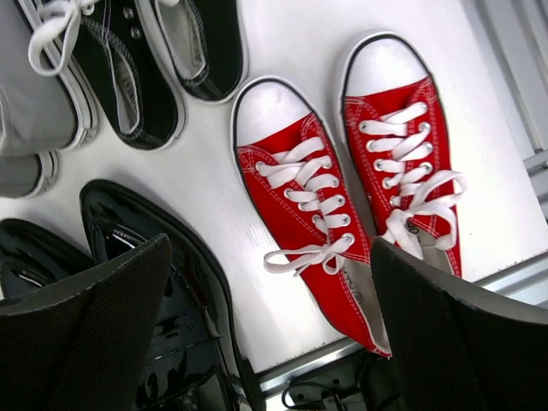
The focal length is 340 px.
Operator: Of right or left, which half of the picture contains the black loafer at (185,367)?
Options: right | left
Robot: left
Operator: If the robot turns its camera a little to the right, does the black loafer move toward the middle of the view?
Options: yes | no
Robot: no
